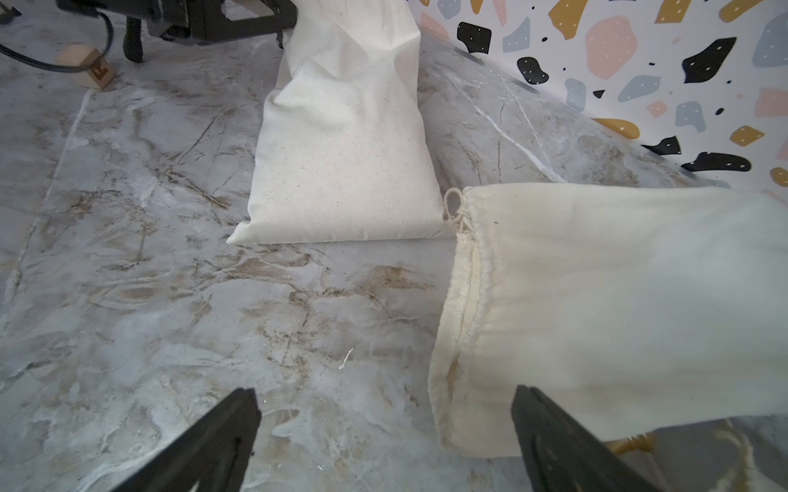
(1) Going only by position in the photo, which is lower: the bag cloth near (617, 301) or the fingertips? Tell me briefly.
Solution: In the photo, the fingertips appear lower than the bag cloth near (617, 301).
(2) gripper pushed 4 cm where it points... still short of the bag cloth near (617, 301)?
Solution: Yes
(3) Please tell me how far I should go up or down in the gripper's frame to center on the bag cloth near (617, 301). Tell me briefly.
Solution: Move the gripper 2.3 cm down.
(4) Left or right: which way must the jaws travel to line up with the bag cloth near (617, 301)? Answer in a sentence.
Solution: With the gripper as reference, the bag cloth near (617, 301) sits to the right.
